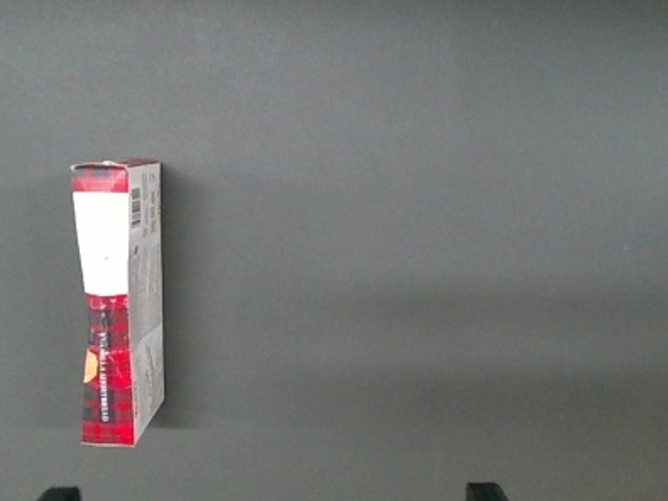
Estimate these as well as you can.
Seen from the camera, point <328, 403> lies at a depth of 0.56 m.
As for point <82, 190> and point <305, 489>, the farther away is point <305, 489>.
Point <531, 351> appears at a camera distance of 0.55 m.
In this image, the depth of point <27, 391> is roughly 0.54 m.
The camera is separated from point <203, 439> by 0.56 m.
